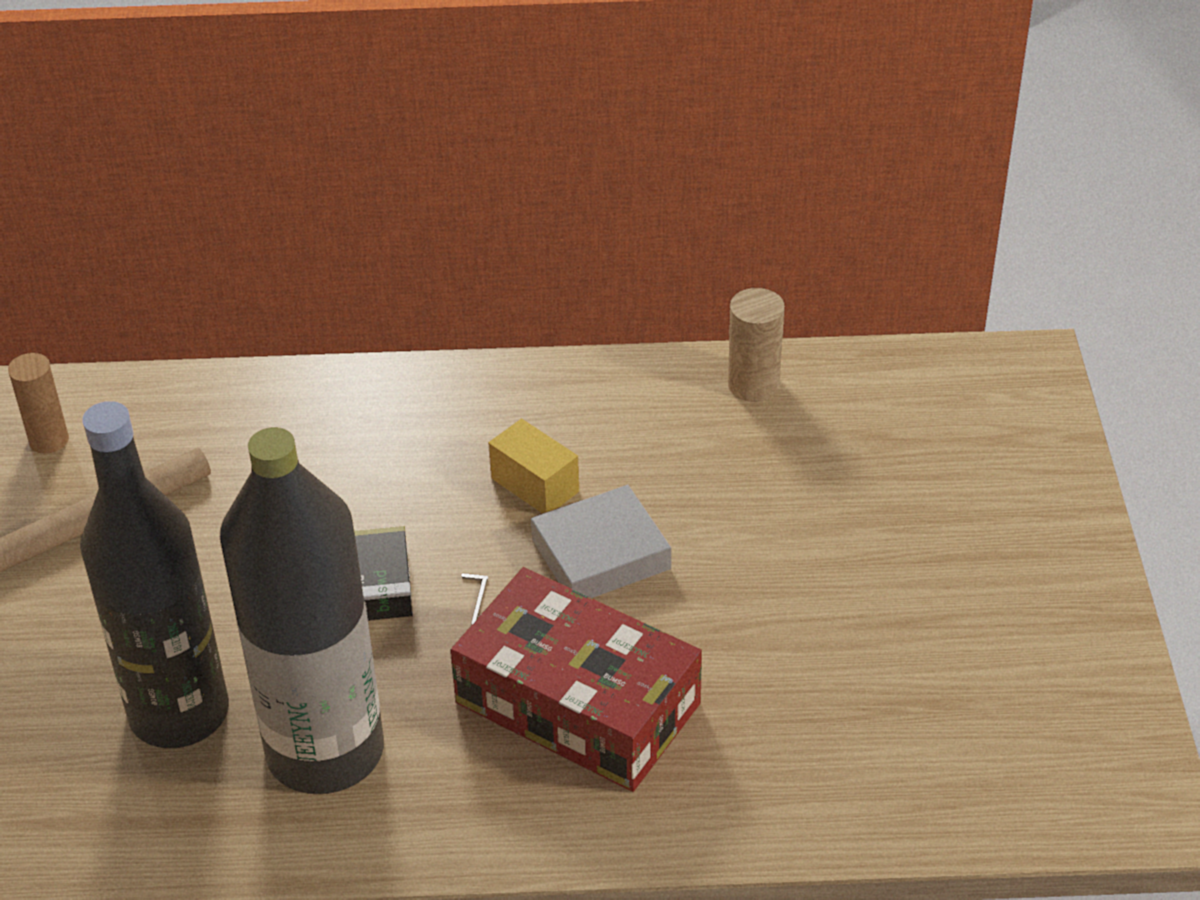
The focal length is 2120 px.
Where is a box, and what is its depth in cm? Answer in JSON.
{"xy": [577, 677], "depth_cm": 152.2}
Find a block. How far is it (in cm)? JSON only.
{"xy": [534, 466], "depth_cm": 170.7}
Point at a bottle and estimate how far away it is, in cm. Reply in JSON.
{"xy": [302, 621], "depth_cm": 139.9}
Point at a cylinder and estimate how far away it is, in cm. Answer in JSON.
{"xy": [38, 403], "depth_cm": 174.8}
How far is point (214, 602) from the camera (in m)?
1.664
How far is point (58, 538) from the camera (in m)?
1.696
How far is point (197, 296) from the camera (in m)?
2.266
